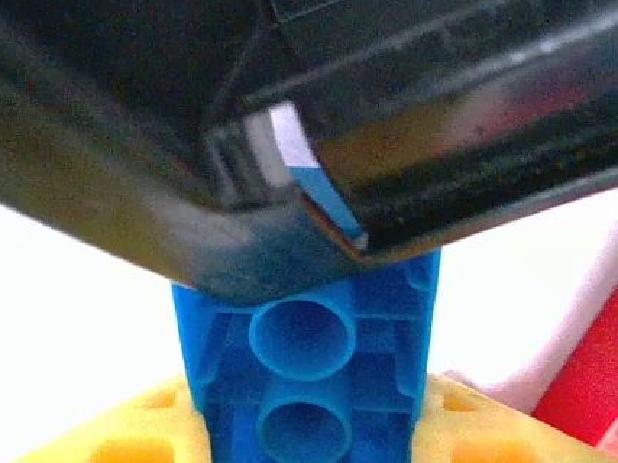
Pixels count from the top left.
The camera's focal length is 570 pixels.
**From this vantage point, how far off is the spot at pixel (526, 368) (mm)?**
Maybe 116 mm.

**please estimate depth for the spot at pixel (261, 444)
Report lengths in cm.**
Maybe 7.0 cm.

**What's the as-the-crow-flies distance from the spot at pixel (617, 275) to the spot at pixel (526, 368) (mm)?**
Looks like 26 mm.

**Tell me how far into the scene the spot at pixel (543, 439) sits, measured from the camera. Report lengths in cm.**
Close to 7.1 cm.

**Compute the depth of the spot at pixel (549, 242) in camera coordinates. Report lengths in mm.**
Around 104 mm.

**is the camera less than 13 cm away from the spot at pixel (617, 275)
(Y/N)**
Y

